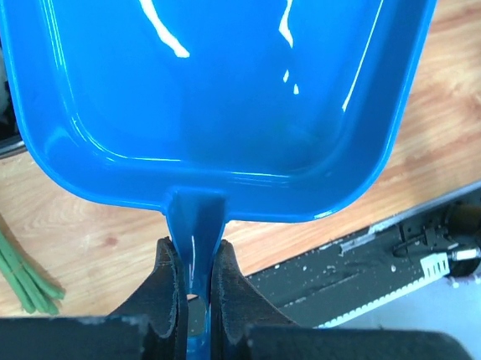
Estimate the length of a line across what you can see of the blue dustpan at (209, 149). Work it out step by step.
Physical size: about 11.3 cm
Opposite edges: (28, 149), (390, 149)
Apparent size = 390 - 28 = 362 px
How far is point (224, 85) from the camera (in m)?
0.121
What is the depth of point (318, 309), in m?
0.546
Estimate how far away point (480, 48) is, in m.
0.555
